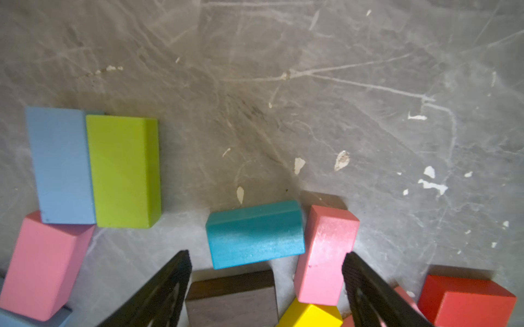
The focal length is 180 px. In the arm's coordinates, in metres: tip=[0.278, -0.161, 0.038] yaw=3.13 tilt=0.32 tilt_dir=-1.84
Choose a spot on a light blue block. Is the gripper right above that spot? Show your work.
Light blue block: pixel (253, 234)
Going straight down, the gripper lands at: (260, 239)
Gap right in the picture ≈ -0.004 m
Gap up in the picture ≈ 0.003 m
Picture right, in the arm's axes = (cos(yaw), sin(yaw)) = (cos(3.13), sin(3.13)) = (-1.000, 0.012)
Picture up, in the arm's axes = (-sin(yaw), cos(yaw)) = (-0.012, -1.000)
Move = gap right × picture right + gap up × picture up = -0.004 × (-1.000, 0.012) + 0.003 × (-0.012, -1.000) = (0.004, -0.003) m
New position = tip + move = (0.278, -0.161) + (0.004, -0.003) = (0.282, -0.164) m
Length of the move = √(0.004² + (-0.003)²) = 0.005 m
Lined up (within 0.02 m)? 0.005 < 0.02, so yes
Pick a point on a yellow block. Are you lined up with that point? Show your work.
Yellow block: pixel (303, 315)
Going straight down, the gripper lands at: (260, 239)
Gap right in the picture ≈ 0.030 m
Gap up in the picture ≈ -0.057 m
Picture right, in the arm's axes = (cos(yaw), sin(yaw)) = (cos(3.13), sin(3.13)) = (-1.000, 0.012)
Picture up, in the arm's axes = (-sin(yaw), cos(yaw)) = (-0.012, -1.000)
Move = gap right × picture right + gap up × picture up = 0.030 × (-1.000, 0.012) + (-0.057) × (-0.012, -1.000) = (-0.029, 0.057) m
New position = tip + move = (0.278, -0.161) + (-0.029, 0.057) = (0.249, -0.104) m
Length of the move = √((-0.029)² + 0.057²) = 0.064 m
Lined up (within 0.02 m)? 0.064 ≥ 0.02, so no
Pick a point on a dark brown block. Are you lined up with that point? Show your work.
Dark brown block: pixel (233, 301)
Going straight down, the gripper lands at: (260, 239)
Gap right in the picture ≈ -0.019 m
Gap up in the picture ≈ -0.043 m
Picture right, in the arm's axes = (cos(yaw), sin(yaw)) = (cos(3.13), sin(3.13)) = (-1.000, 0.012)
Picture up, in the arm's axes = (-sin(yaw), cos(yaw)) = (-0.012, -1.000)
Move = gap right × picture right + gap up × picture up = -0.019 × (-1.000, 0.012) + (-0.043) × (-0.012, -1.000) = (0.020, 0.043) m
New position = tip + move = (0.278, -0.161) + (0.020, 0.043) = (0.298, -0.118) m
Length of the move = √(0.020² + 0.043²) = 0.047 m
Lined up (within 0.02 m)? 0.047 ≥ 0.02, so no
